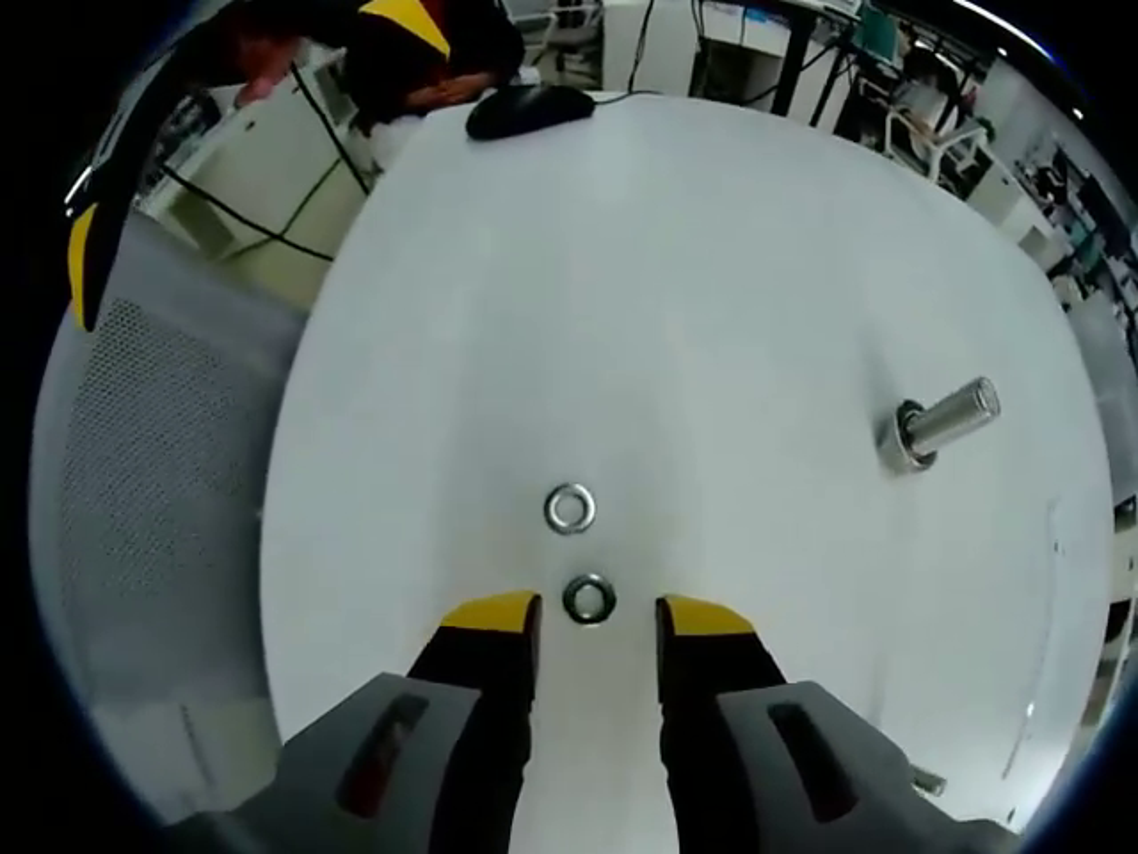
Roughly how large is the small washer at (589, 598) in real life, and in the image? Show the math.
True size ~ 2.0 cm
Edge pixels: (562, 598), (616, 598)
Size in pixels = 616 - 562 = 54 px
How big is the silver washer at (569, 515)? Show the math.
True size ~ 1.9 cm
Edge pixels: (569, 484), (569, 534)
Size in pixels = 534 - 484 = 50 px
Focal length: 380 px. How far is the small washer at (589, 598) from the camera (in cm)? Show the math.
Distance from the camera = focal length * true size / size in pixels = 380 * 2.0 / 54 = 14.1 cm
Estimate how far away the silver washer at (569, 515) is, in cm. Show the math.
Distance from the camera = focal length * true size / size in pixels = 380 * 1.9 / 50 = 14.4 cm
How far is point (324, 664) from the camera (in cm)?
11.7
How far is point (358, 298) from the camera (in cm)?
17.8
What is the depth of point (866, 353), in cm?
16.3
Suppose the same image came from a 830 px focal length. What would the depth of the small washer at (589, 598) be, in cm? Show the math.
Distance from the camera = focal length * true size / size in pixels = 830 * 2.0 / 54 = 30.7 cm
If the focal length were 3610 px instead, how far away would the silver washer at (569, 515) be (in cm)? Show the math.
Distance from the camera = focal length * true size / size in pixels = 3610 * 1.9 / 50 = 137.2 cm
